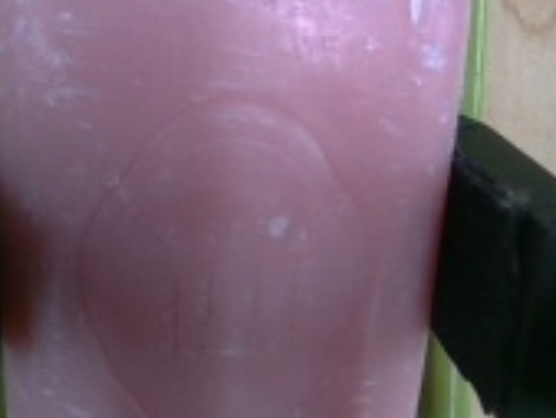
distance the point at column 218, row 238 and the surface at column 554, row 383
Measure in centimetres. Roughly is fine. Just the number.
4
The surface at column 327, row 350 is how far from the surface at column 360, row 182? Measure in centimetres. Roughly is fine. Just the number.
2
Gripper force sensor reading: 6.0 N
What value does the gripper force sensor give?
The gripper force sensor reads 6.0 N.
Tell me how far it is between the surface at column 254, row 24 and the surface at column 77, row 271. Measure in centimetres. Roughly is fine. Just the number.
3
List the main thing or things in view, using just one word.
Slab
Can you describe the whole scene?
A glossy pink slab with light scuffs and a faint rounded outline fills most of the view, with green along its right edge. A black block-shaped part sits against it on the right, and a dark blur shows at the left edge. A bit of light brown surface is visible in the top right corner.
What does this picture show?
It shows a close-up of a shiny pink surface with a faint rounded outline on it, and a black block-shaped part at the right edge.
